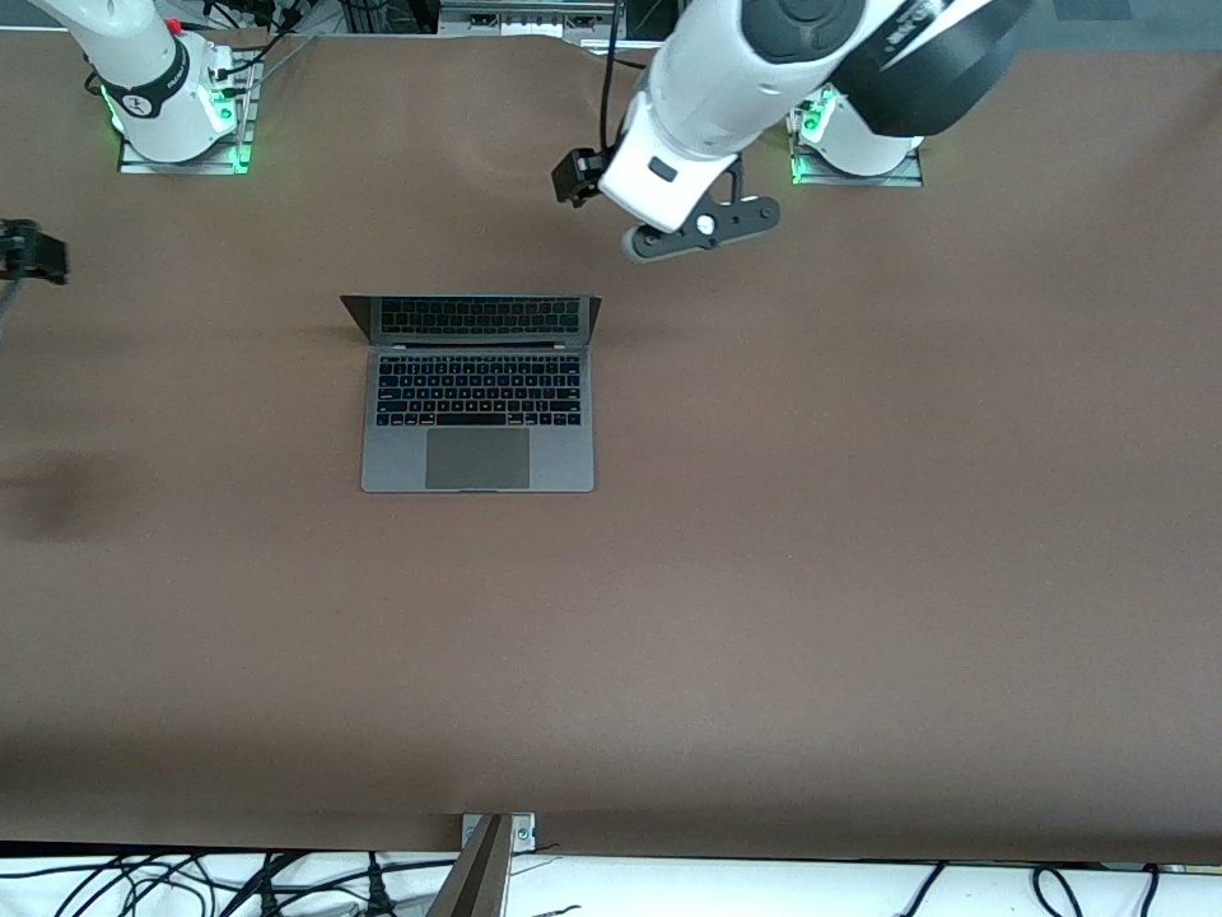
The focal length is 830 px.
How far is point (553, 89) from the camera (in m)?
1.273
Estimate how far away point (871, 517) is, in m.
1.080
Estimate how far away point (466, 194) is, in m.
1.225
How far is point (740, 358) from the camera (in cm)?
115.7
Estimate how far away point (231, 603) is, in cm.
104.4
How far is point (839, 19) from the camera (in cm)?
42.3
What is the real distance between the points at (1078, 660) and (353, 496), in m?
0.931
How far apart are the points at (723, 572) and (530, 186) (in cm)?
62.2
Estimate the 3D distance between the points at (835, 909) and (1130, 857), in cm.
35.0
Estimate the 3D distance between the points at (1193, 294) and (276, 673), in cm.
136.8
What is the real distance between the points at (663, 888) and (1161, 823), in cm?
58.5
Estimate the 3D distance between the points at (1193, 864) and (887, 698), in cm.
37.0
